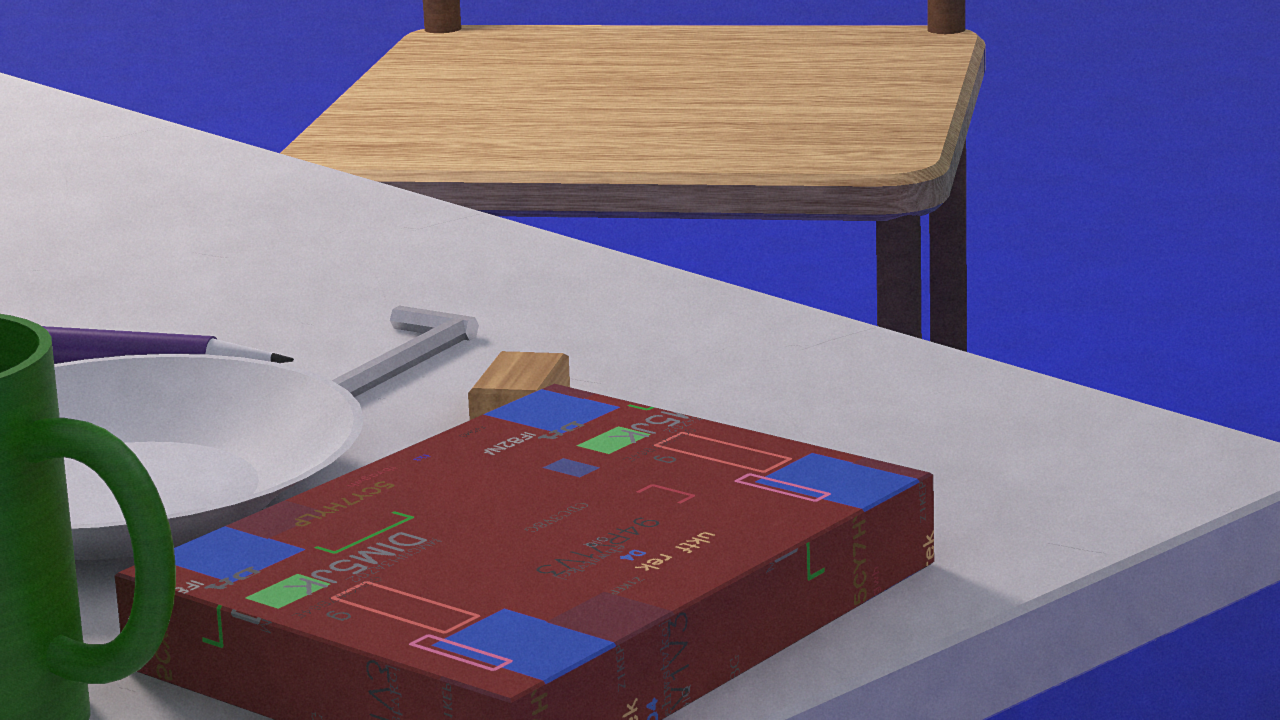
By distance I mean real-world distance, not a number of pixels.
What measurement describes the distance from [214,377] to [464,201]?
0.95m

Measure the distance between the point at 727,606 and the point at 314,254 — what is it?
1.414 ft

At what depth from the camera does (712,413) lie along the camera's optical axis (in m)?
1.01

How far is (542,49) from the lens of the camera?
2.26 meters

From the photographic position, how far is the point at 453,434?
3.005ft

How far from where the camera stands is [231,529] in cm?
85.1

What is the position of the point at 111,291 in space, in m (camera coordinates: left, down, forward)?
(0.198, -0.026, 1.159)

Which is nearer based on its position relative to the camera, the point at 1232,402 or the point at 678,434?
the point at 678,434

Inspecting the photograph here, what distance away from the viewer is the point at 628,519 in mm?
847

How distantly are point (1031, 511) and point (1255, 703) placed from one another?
4.504ft

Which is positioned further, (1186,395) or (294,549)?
(1186,395)

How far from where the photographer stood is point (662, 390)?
3.380 ft

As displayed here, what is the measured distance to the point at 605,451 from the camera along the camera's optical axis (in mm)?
897

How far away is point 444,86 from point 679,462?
4.284 feet

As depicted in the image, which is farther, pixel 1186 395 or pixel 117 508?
pixel 1186 395

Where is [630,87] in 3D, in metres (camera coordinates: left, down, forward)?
(0.007, -0.189, 2.141)

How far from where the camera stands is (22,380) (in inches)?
29.79
